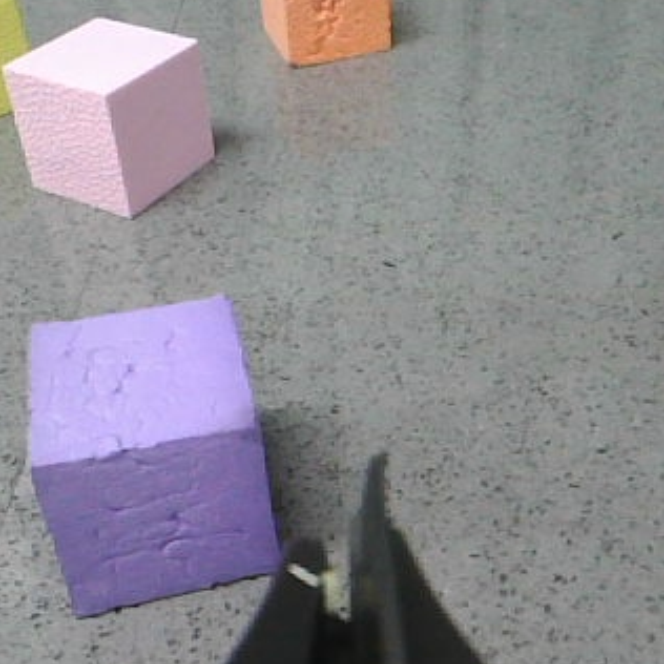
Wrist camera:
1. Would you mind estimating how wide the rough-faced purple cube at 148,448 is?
Close to 5.8 cm.
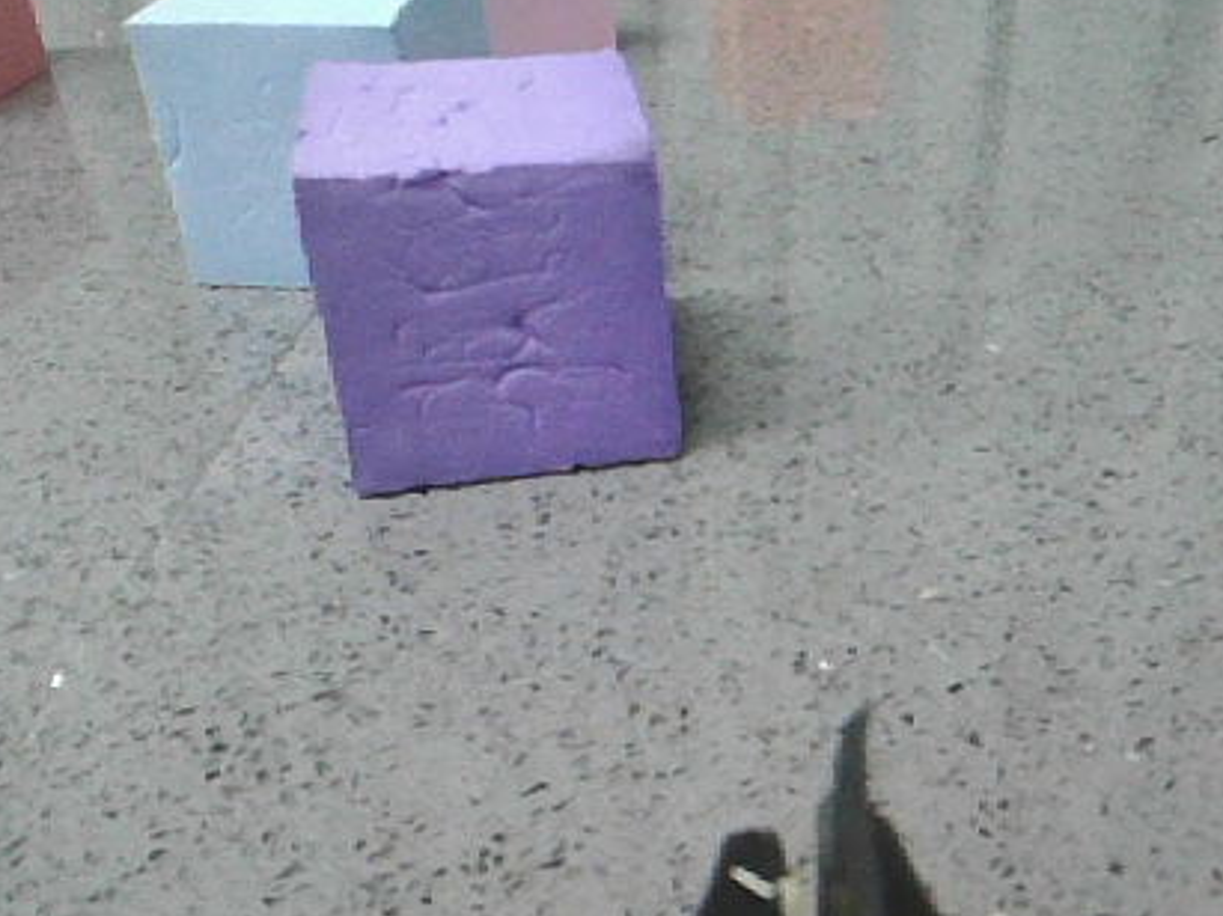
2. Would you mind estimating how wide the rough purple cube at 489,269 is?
Close to 5.8 cm.
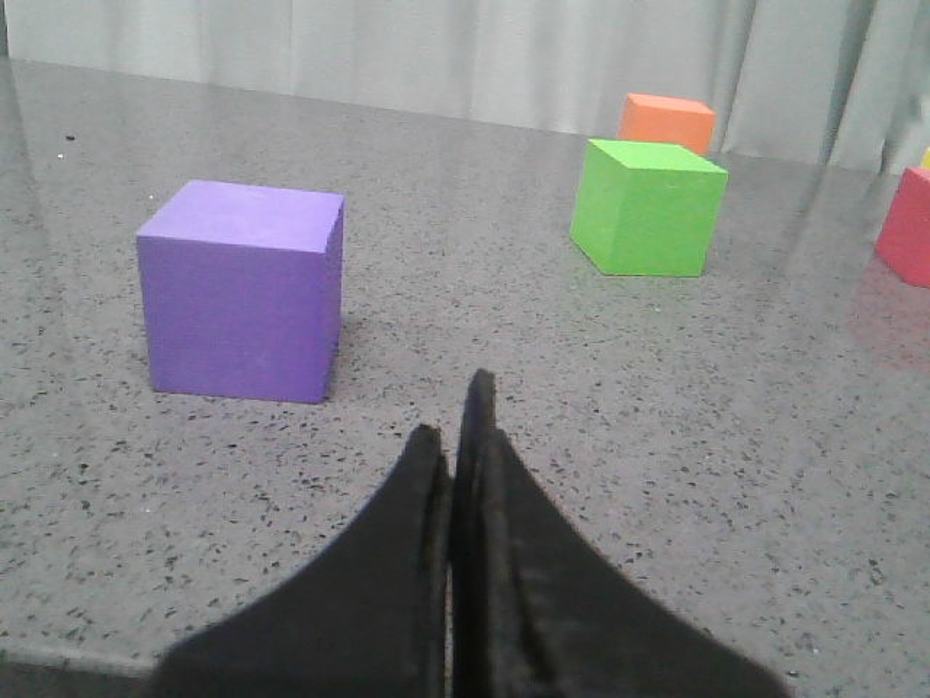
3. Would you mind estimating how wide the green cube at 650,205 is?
Close to 8.1 cm.
